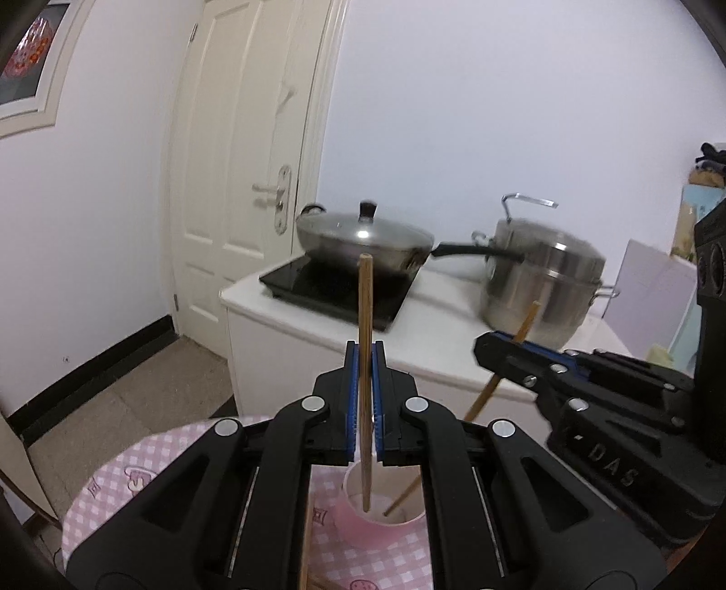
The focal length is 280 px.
Tell me: pixel (263, 236) or pixel (458, 499), which is nearer the camera? Answer in a sentence. Answer: Between pixel (263, 236) and pixel (458, 499), the one that comes first in depth is pixel (458, 499).
Check whether pixel (425, 119) lies at a greater depth than pixel (291, 226). Reply YES or NO. Answer: NO
Q: distance between pixel (425, 119) and pixel (291, 226)? Measure in millimeters. Answer in a sentence. Answer: Going straight from pixel (425, 119) to pixel (291, 226) covers 582 mm.
If I'm looking through this camera, how far away is pixel (422, 285)? Measure in millimeters. Answer in a sentence. Answer: Judging by eye, pixel (422, 285) is 744 mm from the camera.
Give the depth of pixel (225, 124) relative to the camera. Measure in millimeters. Answer in a sentence. Answer: Judging by eye, pixel (225, 124) is 930 mm from the camera.
How far are pixel (225, 124) and pixel (422, 285) from each other? Measure in millimeters. Answer in a sentence. Answer: The segment joining pixel (225, 124) and pixel (422, 285) has a length of 1005 mm.
